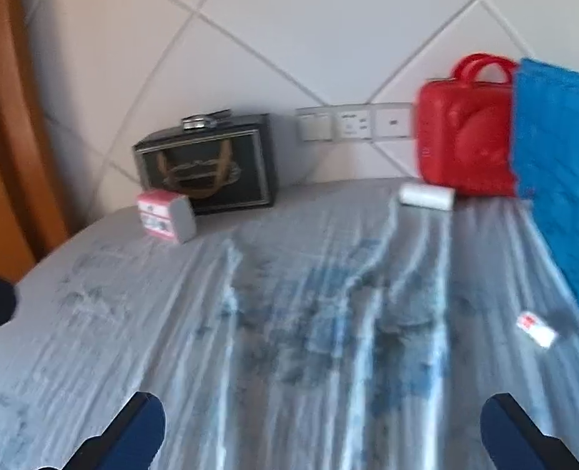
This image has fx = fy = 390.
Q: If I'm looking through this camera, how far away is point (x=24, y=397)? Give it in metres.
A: 0.417 m
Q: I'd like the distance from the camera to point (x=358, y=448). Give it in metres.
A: 0.315 m
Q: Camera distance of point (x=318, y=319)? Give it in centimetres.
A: 48.4 cm
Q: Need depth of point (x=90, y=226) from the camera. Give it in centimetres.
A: 88.7 cm
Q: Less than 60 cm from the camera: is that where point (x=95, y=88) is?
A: no
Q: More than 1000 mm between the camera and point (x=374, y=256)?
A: no
